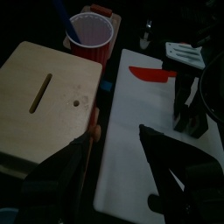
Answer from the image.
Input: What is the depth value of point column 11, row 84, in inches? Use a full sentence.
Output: Looking through the camera, point column 11, row 84 is about 7.4 inches away.
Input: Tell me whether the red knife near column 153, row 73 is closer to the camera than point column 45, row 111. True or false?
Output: false
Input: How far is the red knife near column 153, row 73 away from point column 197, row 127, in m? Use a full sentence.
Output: Going straight from the red knife near column 153, row 73 to point column 197, row 127 covers 0.162 meters.
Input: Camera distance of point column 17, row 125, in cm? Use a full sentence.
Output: Point column 17, row 125 has a depth from the camera of 16.4 centimeters.
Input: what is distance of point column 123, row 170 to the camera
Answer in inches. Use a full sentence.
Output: The camera is separated from point column 123, row 170 by 10.5 inches.
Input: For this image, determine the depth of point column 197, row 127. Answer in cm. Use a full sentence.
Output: Point column 197, row 127 has a depth from the camera of 29.6 centimeters.
